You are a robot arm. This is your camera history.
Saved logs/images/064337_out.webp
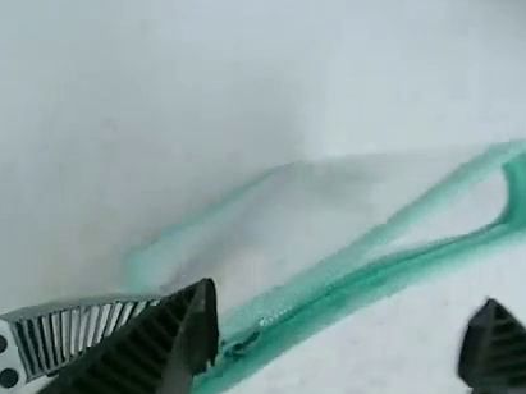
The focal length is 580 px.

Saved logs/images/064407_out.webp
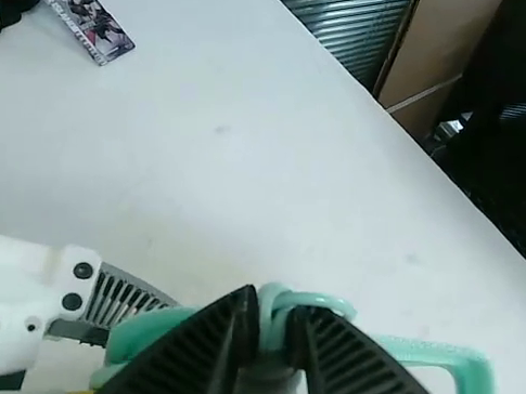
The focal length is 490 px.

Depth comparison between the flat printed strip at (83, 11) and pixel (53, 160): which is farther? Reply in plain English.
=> I think the flat printed strip at (83, 11).
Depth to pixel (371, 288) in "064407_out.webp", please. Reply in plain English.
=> Estimated at 421 millimetres.
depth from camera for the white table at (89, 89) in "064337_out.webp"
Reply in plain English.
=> Looks like 375 millimetres.
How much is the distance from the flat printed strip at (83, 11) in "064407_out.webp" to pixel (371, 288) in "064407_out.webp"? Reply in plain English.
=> It's about 392 millimetres.
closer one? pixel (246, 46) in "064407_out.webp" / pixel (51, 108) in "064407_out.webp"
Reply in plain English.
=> Pixel (51, 108) in "064407_out.webp".
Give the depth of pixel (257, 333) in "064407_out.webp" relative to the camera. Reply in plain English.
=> I'd say 132 millimetres.
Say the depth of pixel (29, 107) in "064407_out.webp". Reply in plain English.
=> 448 millimetres or so.
